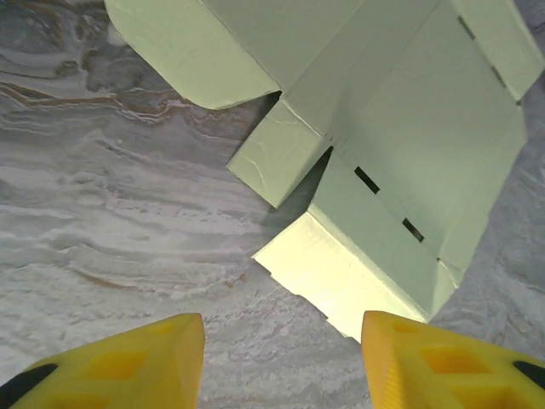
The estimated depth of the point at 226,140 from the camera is 17.0 cm.
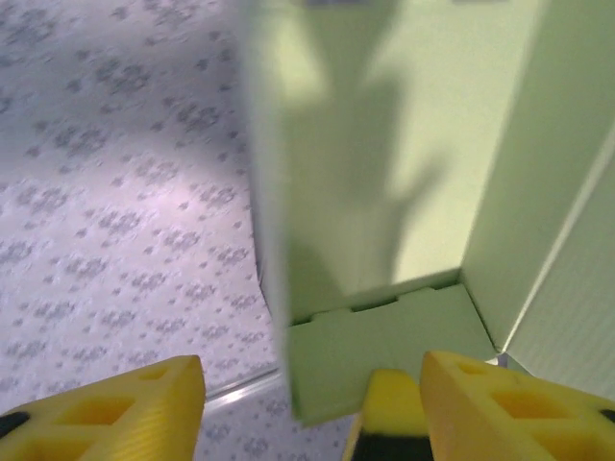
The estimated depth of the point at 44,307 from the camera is 51.8 cm.
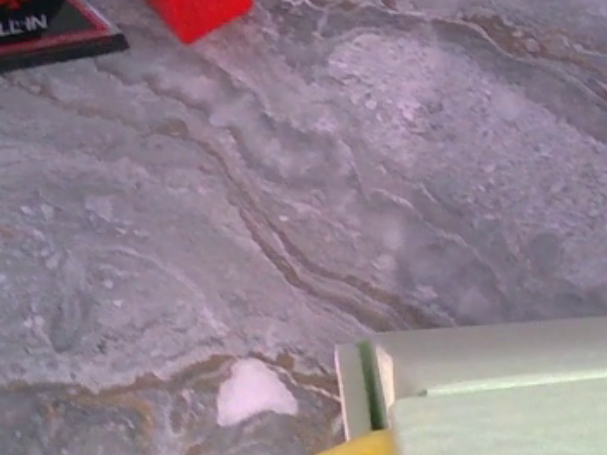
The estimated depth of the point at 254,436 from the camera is 18.6 cm.
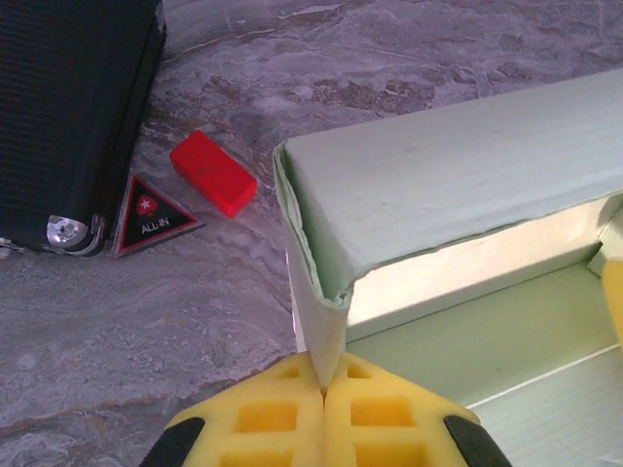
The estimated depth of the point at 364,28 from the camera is 37.4 cm.
